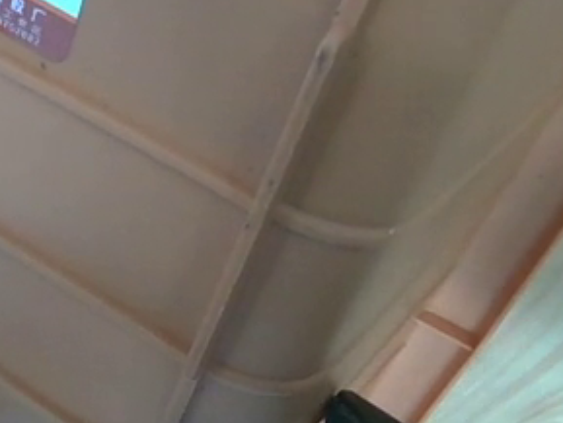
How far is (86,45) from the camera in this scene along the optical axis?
104 millimetres

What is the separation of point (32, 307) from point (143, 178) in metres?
0.03

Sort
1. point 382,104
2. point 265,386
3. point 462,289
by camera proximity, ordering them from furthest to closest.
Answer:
point 462,289
point 265,386
point 382,104

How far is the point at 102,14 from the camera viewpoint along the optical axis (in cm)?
10.2

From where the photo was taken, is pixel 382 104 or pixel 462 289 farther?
pixel 462 289

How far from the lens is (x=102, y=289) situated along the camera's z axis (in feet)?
0.39

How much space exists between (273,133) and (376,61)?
14 millimetres

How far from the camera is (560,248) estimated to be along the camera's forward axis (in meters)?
0.20

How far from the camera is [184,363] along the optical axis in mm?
117

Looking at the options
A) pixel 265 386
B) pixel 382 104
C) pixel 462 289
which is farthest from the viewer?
pixel 462 289

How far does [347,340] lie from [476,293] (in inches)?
3.38

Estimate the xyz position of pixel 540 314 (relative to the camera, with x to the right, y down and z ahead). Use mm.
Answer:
(58, 24, 207)

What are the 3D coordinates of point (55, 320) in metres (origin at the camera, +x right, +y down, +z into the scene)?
(-0.034, 0.016, 0.123)

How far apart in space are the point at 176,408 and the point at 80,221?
0.102 ft

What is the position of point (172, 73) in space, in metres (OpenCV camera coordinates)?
(-0.013, -0.016, 0.102)

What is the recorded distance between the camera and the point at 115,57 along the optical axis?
10.3cm

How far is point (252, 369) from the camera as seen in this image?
11.6 centimetres

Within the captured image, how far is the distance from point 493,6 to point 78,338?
0.07m

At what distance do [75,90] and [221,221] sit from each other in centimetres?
2.5

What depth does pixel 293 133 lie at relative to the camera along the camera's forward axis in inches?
3.91

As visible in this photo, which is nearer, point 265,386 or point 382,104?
point 382,104

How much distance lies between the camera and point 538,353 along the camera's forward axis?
211 millimetres

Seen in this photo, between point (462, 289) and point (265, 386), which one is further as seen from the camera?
point (462, 289)
